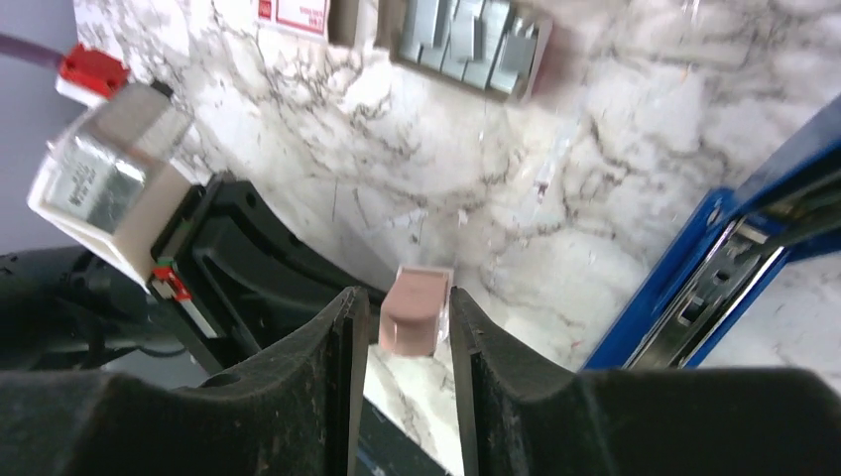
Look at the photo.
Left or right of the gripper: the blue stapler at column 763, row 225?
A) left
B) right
B) right
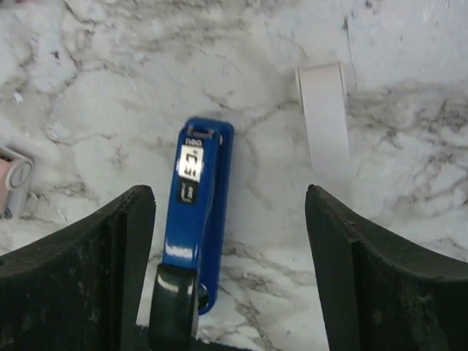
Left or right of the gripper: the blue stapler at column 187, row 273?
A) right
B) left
B) left
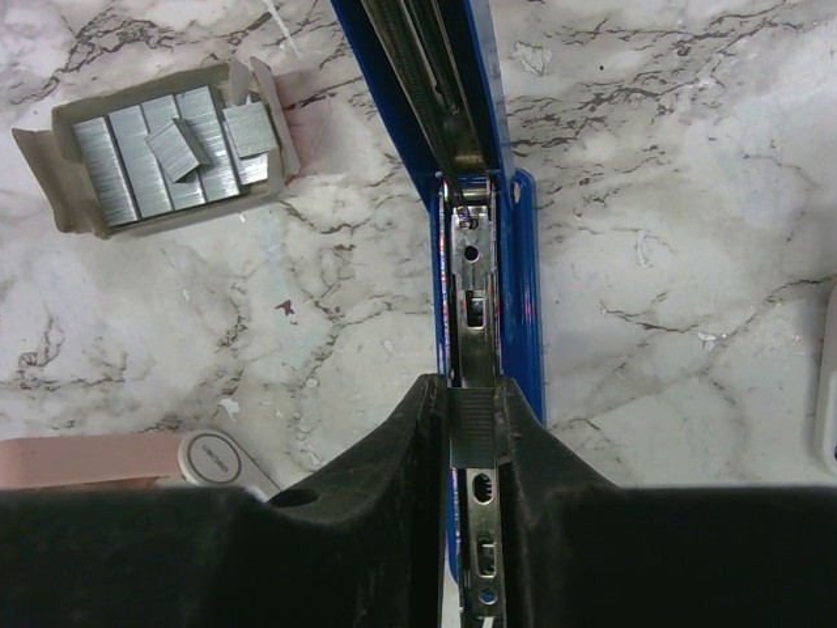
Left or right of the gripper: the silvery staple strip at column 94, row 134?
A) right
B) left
B) left
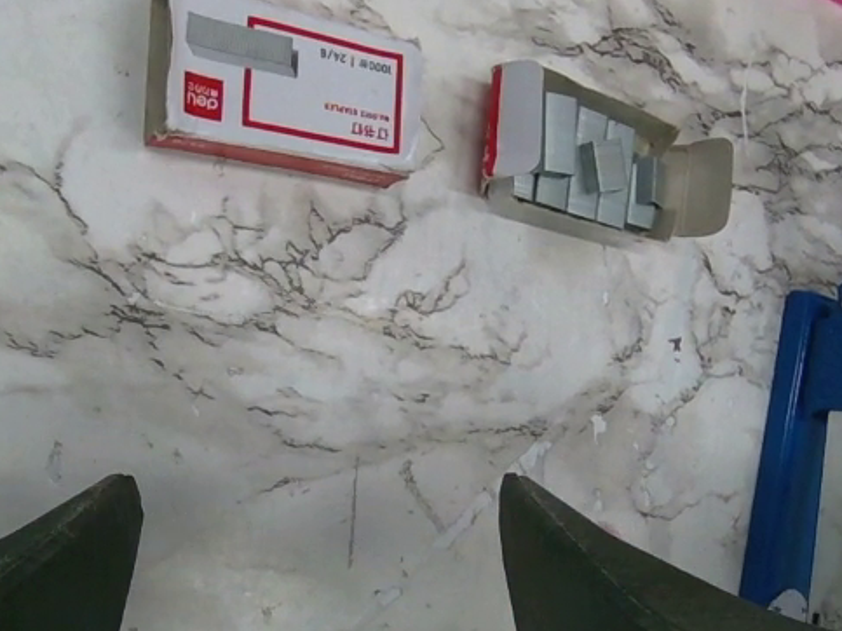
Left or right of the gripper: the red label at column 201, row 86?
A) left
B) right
A) left
